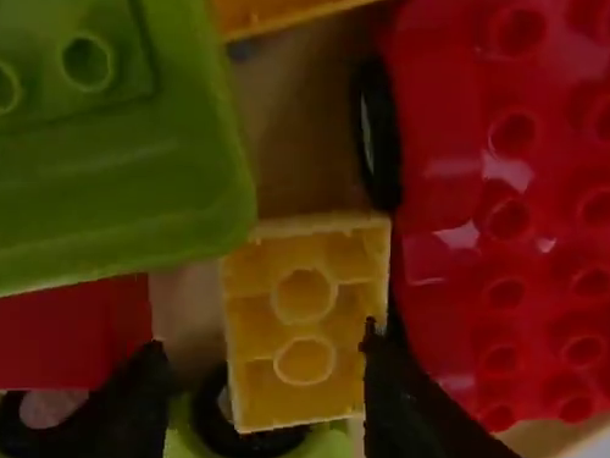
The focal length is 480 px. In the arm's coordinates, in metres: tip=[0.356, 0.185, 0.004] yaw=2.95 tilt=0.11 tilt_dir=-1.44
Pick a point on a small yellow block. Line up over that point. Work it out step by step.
Small yellow block: pixel (304, 364)
Spot straight below the gripper: (266, 363)
Gap right in the image: about 0.007 m
Gap up in the image: about -0.001 m
Image right, in the arm's axes = (cos(yaw), sin(yaw)) = (cos(2.95), sin(2.95)) = (-0.982, 0.190)
Image up, in the arm's axes = (-sin(yaw), cos(yaw)) = (-0.190, -0.982)
Move = gap right * image right + gap up * image up = 0.007 * (-0.982, 0.190) + (-0.001) * (-0.190, -0.982) = (-0.007, 0.002) m
Target = tip + move = (0.356, 0.185) + (-0.007, 0.002) = (0.349, 0.187) m
Length of the move = sqrt((-0.007)^2 + 0.002^2) = 0.007 m
Lined up before the move (within 0.02 m)? 0.007 < 0.02, so yes
